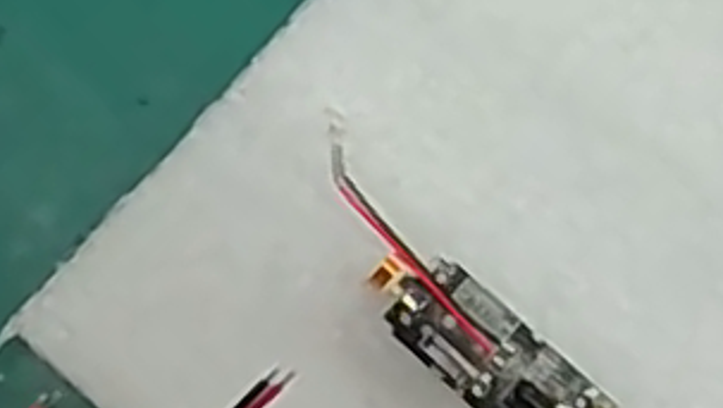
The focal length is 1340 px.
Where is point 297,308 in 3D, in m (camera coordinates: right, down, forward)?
(-0.010, 0.017, 0.219)

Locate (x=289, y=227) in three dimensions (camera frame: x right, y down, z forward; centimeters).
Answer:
(-1.2, 0.4, 22.2)

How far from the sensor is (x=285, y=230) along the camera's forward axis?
0.222m

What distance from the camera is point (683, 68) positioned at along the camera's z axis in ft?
0.745

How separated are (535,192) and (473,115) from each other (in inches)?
0.66

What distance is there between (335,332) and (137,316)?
1.27 inches

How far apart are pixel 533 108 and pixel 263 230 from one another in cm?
5.0

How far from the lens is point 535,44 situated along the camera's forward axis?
0.751ft

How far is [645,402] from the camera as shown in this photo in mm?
216

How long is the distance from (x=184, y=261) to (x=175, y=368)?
0.018 metres

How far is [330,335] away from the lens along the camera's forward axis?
218 mm

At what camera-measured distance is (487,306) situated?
0.705ft

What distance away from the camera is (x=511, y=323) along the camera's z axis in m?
0.214

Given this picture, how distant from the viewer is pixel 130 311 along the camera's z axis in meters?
0.220

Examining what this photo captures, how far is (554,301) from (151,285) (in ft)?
0.216

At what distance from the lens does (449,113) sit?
0.227m

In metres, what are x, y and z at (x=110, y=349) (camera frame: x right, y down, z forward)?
(-0.040, 0.023, 0.219)

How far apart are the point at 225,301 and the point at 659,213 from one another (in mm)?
73
